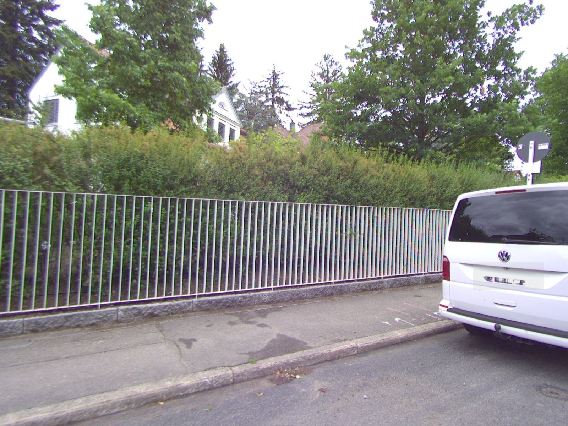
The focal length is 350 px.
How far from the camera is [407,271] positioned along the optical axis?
25.5 ft

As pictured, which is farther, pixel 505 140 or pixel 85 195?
pixel 505 140

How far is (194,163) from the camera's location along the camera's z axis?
17.7 feet

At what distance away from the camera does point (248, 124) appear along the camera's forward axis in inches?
250

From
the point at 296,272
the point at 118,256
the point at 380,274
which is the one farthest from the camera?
the point at 380,274

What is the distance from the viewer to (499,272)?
394 centimetres

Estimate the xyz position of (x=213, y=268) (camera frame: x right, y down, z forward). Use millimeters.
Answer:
(-1204, 925, 6014)

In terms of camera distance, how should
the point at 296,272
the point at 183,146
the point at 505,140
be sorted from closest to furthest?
1. the point at 183,146
2. the point at 296,272
3. the point at 505,140

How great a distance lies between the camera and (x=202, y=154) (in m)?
5.69

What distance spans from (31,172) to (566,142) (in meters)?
23.7

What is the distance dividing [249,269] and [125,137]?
2895 millimetres

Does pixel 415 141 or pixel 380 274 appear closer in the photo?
pixel 380 274

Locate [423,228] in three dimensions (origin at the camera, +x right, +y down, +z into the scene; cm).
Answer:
(323, 34, 807)

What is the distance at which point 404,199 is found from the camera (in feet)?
26.0

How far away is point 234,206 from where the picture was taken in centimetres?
578

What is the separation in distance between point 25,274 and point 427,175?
840 centimetres

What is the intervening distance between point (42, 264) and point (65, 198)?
3.09 feet

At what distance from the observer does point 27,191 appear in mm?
4377

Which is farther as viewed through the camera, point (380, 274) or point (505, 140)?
point (505, 140)

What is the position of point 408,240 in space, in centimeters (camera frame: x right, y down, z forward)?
(282, 60, 788)

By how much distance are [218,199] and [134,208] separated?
131cm

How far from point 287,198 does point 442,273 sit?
9.22ft

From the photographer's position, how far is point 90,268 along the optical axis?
4.93 m
